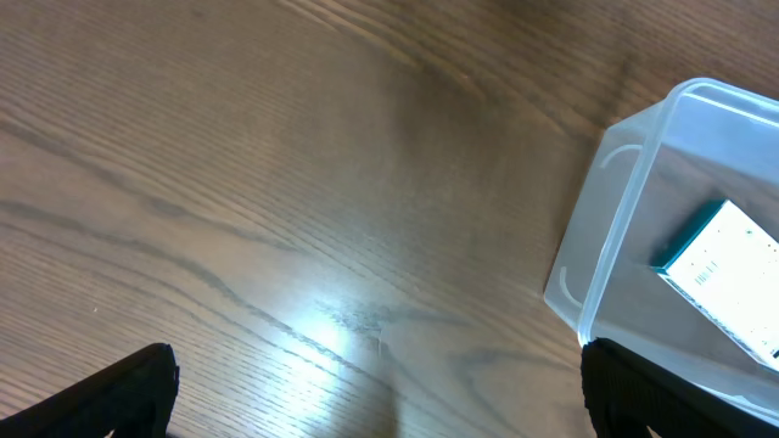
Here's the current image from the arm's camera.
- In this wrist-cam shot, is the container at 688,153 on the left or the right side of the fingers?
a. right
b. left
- a.
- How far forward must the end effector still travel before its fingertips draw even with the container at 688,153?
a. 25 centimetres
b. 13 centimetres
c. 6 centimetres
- a.
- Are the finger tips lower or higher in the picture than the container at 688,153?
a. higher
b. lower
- b.
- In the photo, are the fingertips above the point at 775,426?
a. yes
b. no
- a.
